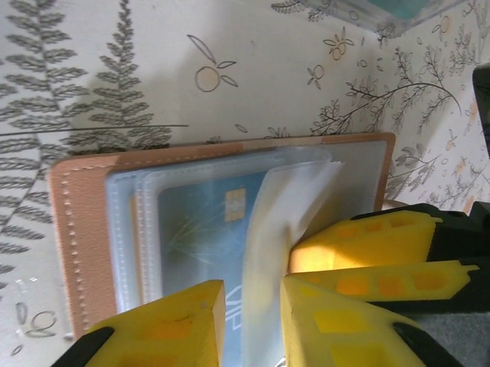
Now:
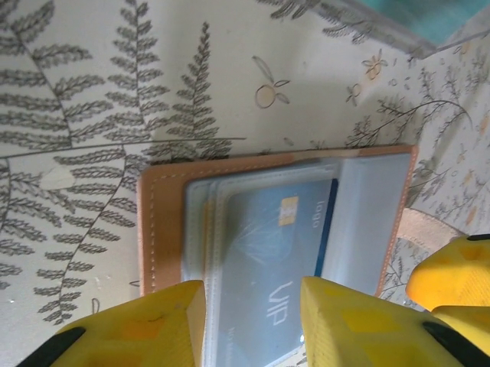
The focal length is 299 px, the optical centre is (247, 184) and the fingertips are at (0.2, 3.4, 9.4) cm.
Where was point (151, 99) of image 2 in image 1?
[65, 83]
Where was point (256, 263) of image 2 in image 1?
[202, 264]
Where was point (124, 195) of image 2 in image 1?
[43, 189]
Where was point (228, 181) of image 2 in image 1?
[157, 173]
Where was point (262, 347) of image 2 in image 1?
[226, 353]
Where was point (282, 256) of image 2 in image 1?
[234, 255]
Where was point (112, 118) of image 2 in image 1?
[17, 103]
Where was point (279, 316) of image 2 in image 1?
[237, 320]
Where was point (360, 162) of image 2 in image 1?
[326, 150]
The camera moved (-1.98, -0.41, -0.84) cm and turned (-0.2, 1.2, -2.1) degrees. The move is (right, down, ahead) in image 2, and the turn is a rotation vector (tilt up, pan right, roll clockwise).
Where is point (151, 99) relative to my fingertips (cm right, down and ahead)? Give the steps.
Same point in image 1: (65, 83)
Lens distortion: small
Corrected for the turn = (65, 83) rotated by (0.2, -1.2, 2.1) degrees = (60, 74)
Shift in x = 60 - 151 = -91 px
Pixels from centre = 60 - 247 = -187 px
Depth = (focal length * move right - pixels from centre * move ahead) / shift = (299 * (-1.98) - (-187) * (-0.84)) / (-91) = (-592.02 - 157.08) / (-91) = -749.1 / (-91) = 8.2 cm
Right of the camera = (x - centre x) * depth / focal length = (151 - 247) * 8.2 / 299 = -2.6 cm
Down from the camera = (y - centre y) * depth / focal length = (99 - 184) * 8.2 / 299 = -2.3 cm
From the fingertips = (right, down, depth) - fingertips = (-2.6, -2.3, 8.2) - (0.2, 3.4, 9.4) = (-2.8, -5.7, -1.2) cm
Would the fingertips close on that exact spot? no
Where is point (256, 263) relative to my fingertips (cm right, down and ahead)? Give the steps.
Same point in image 1: (202, 264)
Lens distortion: small
Corrected for the turn = (202, 264) rotated by (0.2, -1.2, 2.1) degrees = (193, 261)
Shift in x = 193 - 256 = -63 px
Pixels from centre = 193 - 247 = -54 px
Depth = (focal length * move right - pixels from centre * move ahead) / shift = (299 * (-1.98) - (-54) * (-0.84)) / (-63) = (-592.02 - 45.36) / (-63) = -637.38 / (-63) = 10.1 cm
Right of the camera = (x - centre x) * depth / focal length = (256 - 247) * 10.1 / 299 = 0.3 cm
Down from the camera = (y - centre y) * depth / focal length = (263 - 184) * 10.1 / 299 = 2.7 cm
From the fingertips = (right, down, depth) - fingertips = (0.3, 2.7, 10.1) - (0.2, 3.4, 9.4) = (0.1, -0.7, 0.7) cm
Would the fingertips close on that exact spot? maybe
